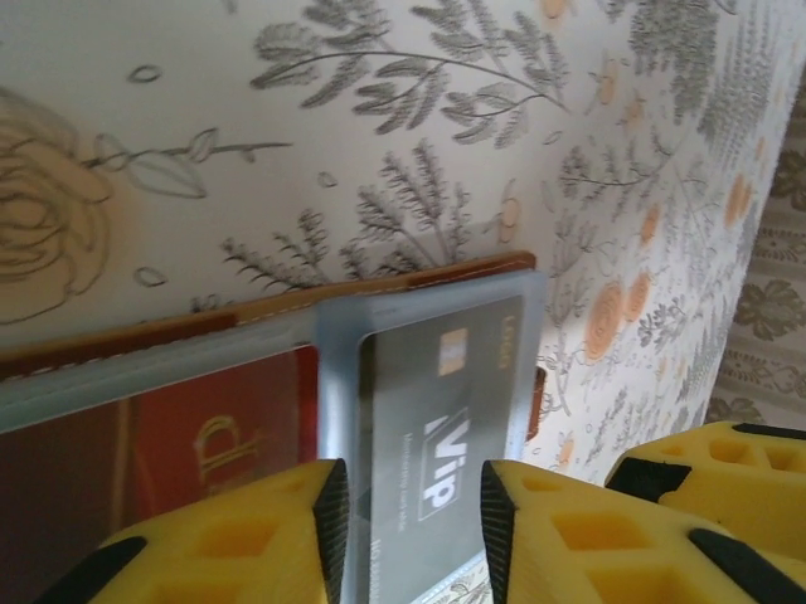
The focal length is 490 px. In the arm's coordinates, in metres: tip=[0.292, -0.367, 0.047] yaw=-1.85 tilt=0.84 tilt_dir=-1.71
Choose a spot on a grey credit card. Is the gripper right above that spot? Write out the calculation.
Grey credit card: pixel (437, 376)
Going straight down, the gripper lands at: (356, 445)
Gap right in the image ≈ 0.024 m
Gap up in the image ≈ 0.007 m
Image right, in the arm's axes = (cos(yaw), sin(yaw)) = (cos(-1.85), sin(-1.85)) = (-0.276, -0.961)
Image up, in the arm's axes = (-sin(yaw), cos(yaw)) = (0.961, -0.276)
Move = gap right × image right + gap up × image up = 0.024 × (-0.276, -0.961) + 0.007 × (0.961, -0.276) = (0.000, -0.025) m
Goal = tip + move = (0.292, -0.367) + (0.000, -0.025) = (0.292, -0.392) m
Length of the move = √(0.000² + (-0.025)²) = 0.025 m
Lined up (within 0.02 m)? 0.025 ≥ 0.02, so no
